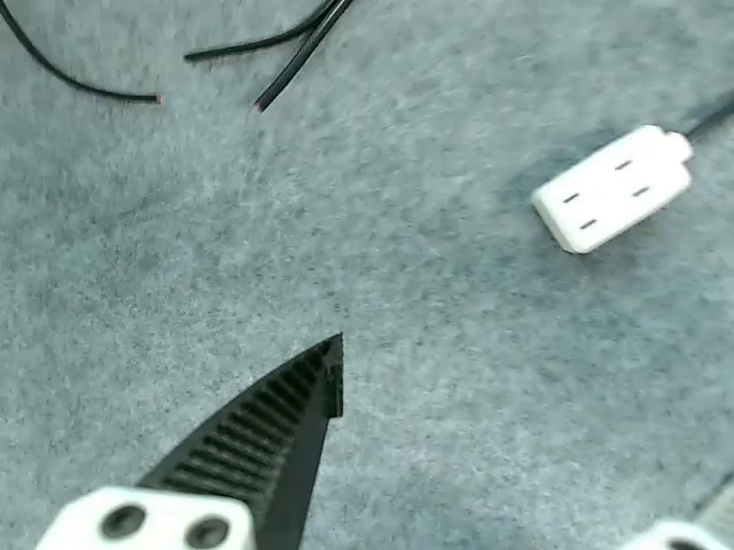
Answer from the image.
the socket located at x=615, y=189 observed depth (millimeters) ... 191
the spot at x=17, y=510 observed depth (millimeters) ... 281
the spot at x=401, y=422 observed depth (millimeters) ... 236
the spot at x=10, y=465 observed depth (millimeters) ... 278
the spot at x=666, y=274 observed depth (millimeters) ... 209
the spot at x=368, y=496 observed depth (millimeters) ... 242
